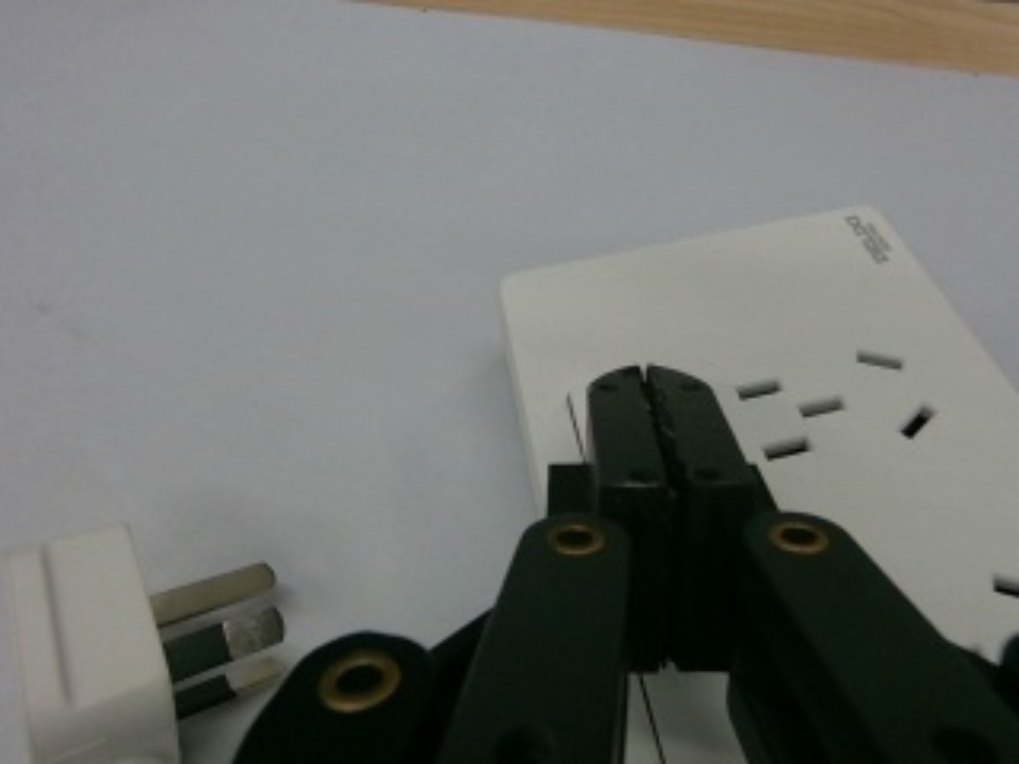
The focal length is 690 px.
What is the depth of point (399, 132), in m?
0.22
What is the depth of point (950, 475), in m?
0.11
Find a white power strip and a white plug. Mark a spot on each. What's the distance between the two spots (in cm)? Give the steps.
White power strip: at (791, 310), depth ≈ 13.4 cm
White plug: at (103, 673), depth ≈ 9.1 cm
Gap in the image plane ≈ 11.6 cm
Depth gap = 13.4 − 9.1 = 4.3 cm
Total distance = √(gap in the image plane² + depth gap²) = √(11.6² + 4.3²) = 12.4 cm
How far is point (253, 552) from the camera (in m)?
0.14
